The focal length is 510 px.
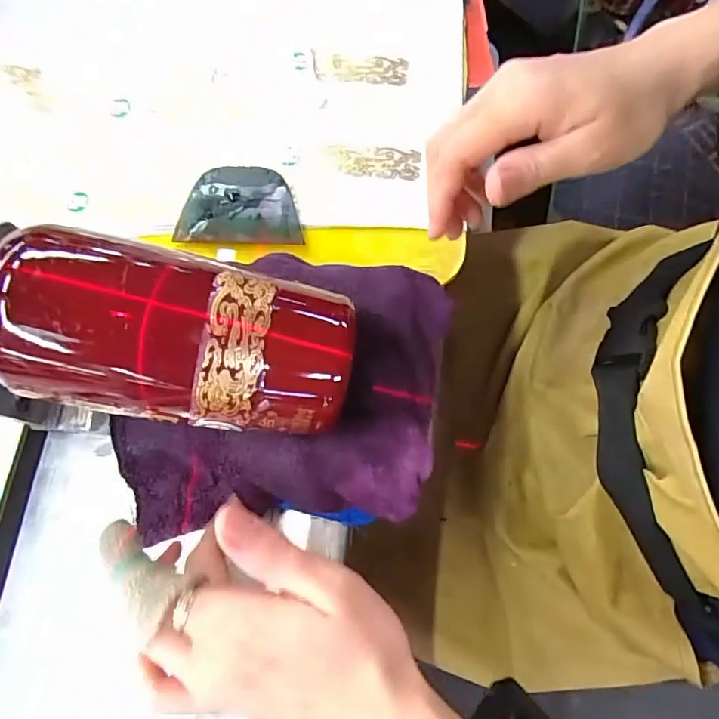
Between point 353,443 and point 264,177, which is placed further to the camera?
point 264,177

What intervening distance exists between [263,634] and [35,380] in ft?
0.491

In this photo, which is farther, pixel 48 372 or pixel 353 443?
pixel 353 443

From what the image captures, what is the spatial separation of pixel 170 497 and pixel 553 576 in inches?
10.81

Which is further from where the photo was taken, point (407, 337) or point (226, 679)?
point (407, 337)

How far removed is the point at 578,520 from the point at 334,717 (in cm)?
20.2

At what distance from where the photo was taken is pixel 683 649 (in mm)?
334

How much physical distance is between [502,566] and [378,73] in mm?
386

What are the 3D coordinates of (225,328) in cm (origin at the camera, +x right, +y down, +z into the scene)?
(-5.9, -1.4, 22.6)

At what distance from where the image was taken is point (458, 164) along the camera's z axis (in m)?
0.262

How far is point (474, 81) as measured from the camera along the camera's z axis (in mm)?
402

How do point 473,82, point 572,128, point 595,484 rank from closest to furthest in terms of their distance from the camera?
1. point 572,128
2. point 595,484
3. point 473,82

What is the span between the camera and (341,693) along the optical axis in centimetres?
21.5

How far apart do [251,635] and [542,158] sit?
252 millimetres

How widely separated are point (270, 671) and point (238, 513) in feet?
0.215

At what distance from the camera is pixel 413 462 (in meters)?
0.278

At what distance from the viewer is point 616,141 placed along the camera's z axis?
0.252 metres

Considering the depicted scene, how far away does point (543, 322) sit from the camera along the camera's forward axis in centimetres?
42.6

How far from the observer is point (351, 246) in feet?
1.170

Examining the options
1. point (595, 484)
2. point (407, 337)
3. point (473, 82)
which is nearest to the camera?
point (407, 337)

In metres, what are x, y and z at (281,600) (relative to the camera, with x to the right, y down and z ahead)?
(-0.034, 0.104, 0.221)

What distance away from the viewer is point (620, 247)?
45.2cm

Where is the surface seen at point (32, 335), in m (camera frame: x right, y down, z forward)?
(-0.145, -0.011, 0.228)
